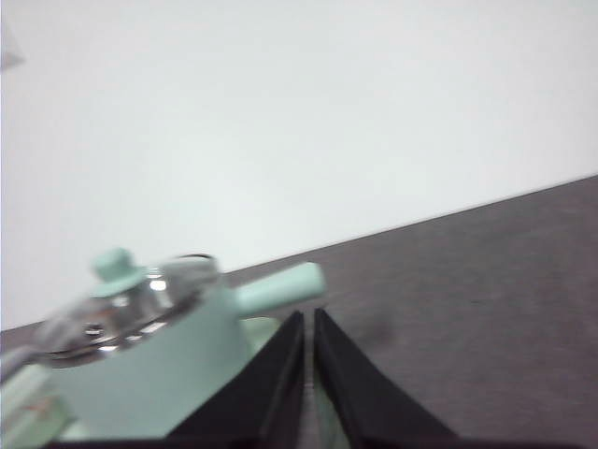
What's the camera depth reading for the spot at 48,266?
Options: 88.9 cm | 51.6 cm
Answer: 88.9 cm
If I'm looking through this camera, how far away is the spot at 149,407?
Options: 30.8 cm | 99.9 cm | 17.1 cm | 55.5 cm
Answer: 30.8 cm
Is the spot at 571,185 nearer than 40 cm to the camera or not?
Options: No | Yes
Answer: No
The spot at 317,326 — depth?
Options: 10.9 cm | 7.6 cm
Answer: 10.9 cm
Checking: how far is the spot at 562,194 from my camera right now?
Options: 44.7 cm | 64.7 cm
Answer: 64.7 cm
I need to know: is the spot at 104,92 nearer the camera than the spot at 522,314 is?
Options: Yes | No
Answer: No
Measure the spot at 562,194 to the spot at 317,326, straight line.
Options: 66.6 cm | 38.0 cm
Answer: 66.6 cm
